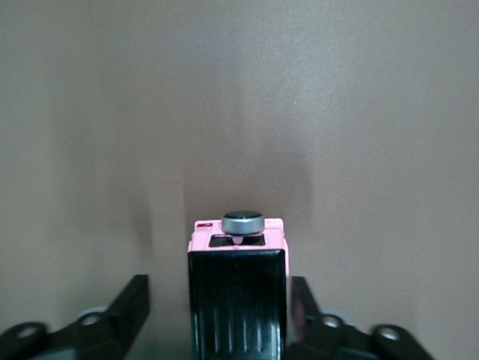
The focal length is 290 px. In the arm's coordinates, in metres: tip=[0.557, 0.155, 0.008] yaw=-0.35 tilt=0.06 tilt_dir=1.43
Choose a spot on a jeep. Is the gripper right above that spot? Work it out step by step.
Jeep: pixel (238, 288)
Going straight down, the gripper lands at: (222, 286)
Offset right in the picture ≈ 0.009 m
Offset up in the picture ≈ 0.016 m
Picture right, in the arm's axes = (cos(yaw), sin(yaw)) = (cos(-0.35), sin(-0.35)) = (0.939, -0.343)
Picture up, in the arm's axes = (-sin(yaw), cos(yaw)) = (0.343, 0.939)
Move = offset right × picture right + offset up × picture up = 0.009 × (0.939, -0.343) + 0.016 × (0.343, 0.939) = (0.014, 0.012) m
Target = tip + move = (0.557, 0.155) + (0.014, 0.012) = (0.571, 0.167) m
Distance to move = √(0.014² + 0.012²) = 0.018 m
Lined up (within 0.02 m)? 0.018 < 0.02, so yes
